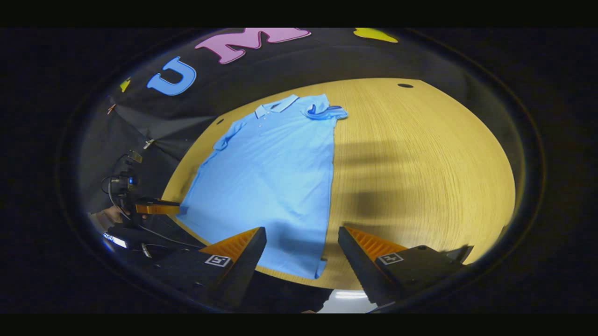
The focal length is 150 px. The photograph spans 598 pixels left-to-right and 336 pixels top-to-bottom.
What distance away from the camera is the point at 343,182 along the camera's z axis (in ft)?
0.67

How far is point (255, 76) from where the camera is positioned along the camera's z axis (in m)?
0.54

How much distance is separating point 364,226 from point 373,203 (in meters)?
0.04

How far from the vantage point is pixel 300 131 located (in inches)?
12.73

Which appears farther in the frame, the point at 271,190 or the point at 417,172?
the point at 271,190

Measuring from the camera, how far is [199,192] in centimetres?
33.3

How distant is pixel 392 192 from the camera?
16.6 cm

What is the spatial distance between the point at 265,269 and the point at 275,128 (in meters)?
0.36

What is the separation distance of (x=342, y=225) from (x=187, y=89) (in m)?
0.94

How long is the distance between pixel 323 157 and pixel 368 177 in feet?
0.28

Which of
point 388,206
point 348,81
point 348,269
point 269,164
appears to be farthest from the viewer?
point 348,81

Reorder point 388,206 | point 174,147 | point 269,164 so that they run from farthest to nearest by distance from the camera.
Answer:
point 174,147 > point 269,164 > point 388,206

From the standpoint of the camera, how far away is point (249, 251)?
0.10m

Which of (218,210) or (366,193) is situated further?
(218,210)

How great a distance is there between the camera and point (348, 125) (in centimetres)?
28.1

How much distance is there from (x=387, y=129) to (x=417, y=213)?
0.18 meters

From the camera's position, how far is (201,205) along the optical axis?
0.964 feet

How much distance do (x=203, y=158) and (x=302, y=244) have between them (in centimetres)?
51.2

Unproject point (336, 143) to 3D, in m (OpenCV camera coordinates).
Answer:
(0.067, -0.060, 0.262)

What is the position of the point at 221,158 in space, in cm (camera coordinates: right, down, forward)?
(-23.3, -4.5, 39.6)

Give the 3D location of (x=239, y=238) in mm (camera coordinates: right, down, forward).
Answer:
(-53, 67, 111)

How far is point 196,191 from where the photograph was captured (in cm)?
34.4
